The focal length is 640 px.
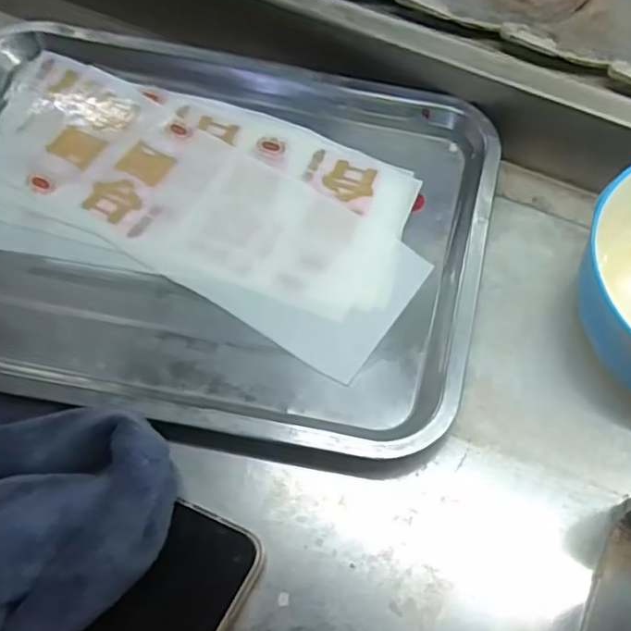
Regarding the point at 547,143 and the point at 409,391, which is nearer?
the point at 409,391

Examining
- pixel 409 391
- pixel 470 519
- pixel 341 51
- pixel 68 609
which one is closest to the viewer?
pixel 68 609

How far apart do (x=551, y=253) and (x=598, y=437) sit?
0.128 meters

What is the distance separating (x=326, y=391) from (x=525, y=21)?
299 millimetres

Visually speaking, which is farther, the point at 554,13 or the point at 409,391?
the point at 554,13

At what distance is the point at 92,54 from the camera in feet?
1.709

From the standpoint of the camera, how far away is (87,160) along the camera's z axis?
0.475 meters

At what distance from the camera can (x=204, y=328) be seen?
400mm

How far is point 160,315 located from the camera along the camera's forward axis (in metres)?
0.408

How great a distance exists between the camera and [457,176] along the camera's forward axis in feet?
1.446

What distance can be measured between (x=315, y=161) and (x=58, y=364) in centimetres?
20.5

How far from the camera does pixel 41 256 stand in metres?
0.437

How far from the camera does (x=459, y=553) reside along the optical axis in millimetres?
315

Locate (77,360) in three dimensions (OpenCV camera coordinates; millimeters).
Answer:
(-130, 30, 392)

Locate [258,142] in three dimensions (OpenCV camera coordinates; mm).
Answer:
(-32, -109, 469)

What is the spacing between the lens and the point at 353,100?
477 millimetres

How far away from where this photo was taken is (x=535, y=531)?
318 mm

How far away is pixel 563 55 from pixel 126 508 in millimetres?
390

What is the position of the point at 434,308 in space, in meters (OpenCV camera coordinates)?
(0.074, -0.002, 0.389)

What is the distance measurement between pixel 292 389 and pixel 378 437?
0.061m

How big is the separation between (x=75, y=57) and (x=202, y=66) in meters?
0.088

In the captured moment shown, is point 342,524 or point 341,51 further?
point 341,51

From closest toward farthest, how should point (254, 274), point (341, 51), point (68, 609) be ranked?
point (68, 609)
point (254, 274)
point (341, 51)
